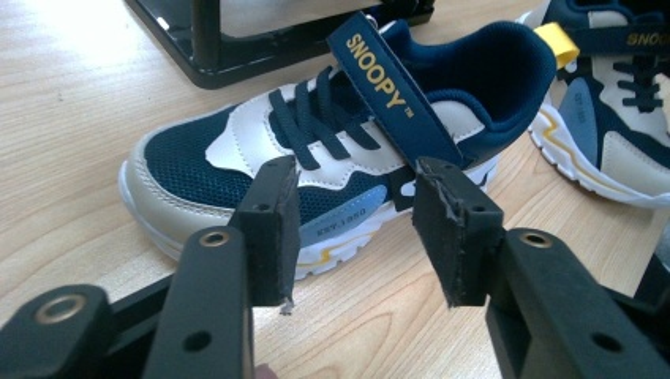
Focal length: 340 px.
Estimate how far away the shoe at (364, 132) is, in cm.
15.2
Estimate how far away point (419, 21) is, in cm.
35.1
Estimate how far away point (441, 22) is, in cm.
37.2
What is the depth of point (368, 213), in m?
0.163
